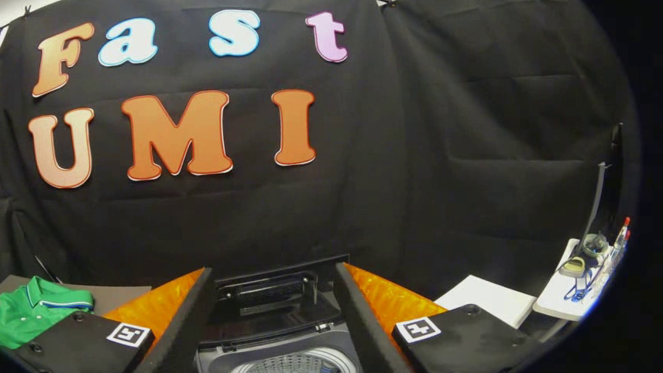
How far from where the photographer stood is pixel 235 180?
34.16 inches

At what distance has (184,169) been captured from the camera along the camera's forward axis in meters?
0.776

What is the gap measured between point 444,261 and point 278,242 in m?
0.826

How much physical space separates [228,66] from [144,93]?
337 millimetres

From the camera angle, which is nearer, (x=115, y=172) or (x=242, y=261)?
(x=115, y=172)

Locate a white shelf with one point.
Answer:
(555, 297)

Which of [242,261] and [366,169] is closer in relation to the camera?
[242,261]

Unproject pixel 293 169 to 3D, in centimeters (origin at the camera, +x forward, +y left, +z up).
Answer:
(96.7, 14.3, 7.3)

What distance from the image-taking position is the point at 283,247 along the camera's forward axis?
1.000 meters

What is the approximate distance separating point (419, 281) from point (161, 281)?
4.080ft

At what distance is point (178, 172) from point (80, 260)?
70.8 cm

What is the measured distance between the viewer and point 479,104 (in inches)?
35.96

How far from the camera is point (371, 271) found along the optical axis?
1231 mm

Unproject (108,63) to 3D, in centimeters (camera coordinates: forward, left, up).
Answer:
(55.2, 79.9, 52.9)

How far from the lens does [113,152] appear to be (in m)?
0.636

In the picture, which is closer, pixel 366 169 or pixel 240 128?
pixel 240 128

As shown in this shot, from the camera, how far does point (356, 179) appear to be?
1100 millimetres

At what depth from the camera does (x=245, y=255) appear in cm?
93.2
